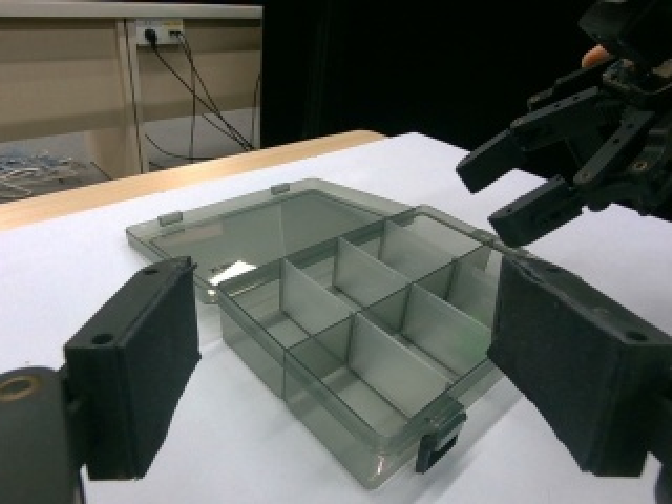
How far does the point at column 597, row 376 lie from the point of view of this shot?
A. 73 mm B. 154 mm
A. 73 mm
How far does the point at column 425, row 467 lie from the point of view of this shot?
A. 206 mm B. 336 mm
A. 206 mm
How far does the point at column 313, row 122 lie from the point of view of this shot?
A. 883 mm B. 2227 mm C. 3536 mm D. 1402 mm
D. 1402 mm
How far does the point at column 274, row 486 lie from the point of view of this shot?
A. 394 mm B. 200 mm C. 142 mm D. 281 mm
B. 200 mm
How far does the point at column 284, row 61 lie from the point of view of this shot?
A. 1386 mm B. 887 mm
A. 1386 mm
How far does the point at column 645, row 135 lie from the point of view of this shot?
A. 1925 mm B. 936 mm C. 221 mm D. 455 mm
C. 221 mm
